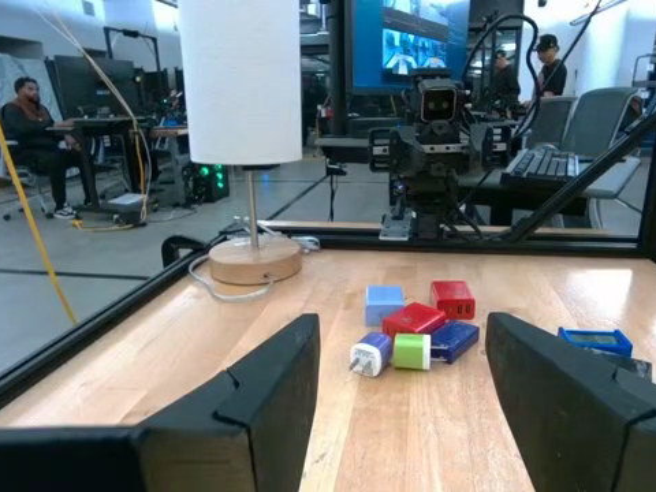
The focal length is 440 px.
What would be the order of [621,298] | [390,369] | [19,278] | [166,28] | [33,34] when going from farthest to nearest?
[166,28] → [33,34] → [19,278] → [621,298] → [390,369]

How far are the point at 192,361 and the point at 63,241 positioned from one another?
4.112 metres

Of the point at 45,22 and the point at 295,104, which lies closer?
the point at 295,104

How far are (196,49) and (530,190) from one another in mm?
699

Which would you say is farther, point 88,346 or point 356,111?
point 356,111

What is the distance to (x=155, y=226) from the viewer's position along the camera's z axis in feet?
14.295

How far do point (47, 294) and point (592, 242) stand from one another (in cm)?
311.6

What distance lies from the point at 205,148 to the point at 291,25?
194mm

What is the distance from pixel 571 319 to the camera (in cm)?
49.9

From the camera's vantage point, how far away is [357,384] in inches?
15.93

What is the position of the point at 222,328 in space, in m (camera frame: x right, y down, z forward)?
(-0.121, 0.096, 0.520)

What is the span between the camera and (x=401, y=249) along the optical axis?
75.7cm

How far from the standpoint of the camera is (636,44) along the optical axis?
431.5 centimetres

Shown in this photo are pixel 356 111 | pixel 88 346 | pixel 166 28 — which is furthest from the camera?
pixel 166 28

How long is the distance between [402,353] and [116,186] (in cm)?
526.8

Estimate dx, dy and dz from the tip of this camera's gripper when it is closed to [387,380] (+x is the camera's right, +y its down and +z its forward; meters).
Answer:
(0.038, 0.105, 0.300)

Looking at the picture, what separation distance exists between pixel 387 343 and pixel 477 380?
3.52 inches

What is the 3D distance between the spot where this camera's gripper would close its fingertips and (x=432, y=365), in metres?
0.343

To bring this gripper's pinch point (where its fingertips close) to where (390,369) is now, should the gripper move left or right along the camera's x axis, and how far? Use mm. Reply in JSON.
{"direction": "right", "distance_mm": 42}

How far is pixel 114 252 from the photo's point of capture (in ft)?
11.909

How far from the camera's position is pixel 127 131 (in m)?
4.635

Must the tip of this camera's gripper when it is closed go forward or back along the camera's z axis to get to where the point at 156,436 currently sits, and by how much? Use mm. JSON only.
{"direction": "back", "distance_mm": 68}

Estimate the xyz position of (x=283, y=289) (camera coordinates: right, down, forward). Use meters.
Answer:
(-0.061, 0.060, 0.622)

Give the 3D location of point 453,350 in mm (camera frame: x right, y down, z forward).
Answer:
(122, 102, 423)

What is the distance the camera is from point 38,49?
16.064 feet

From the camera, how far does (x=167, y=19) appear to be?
213.29 inches

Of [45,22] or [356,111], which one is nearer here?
[356,111]
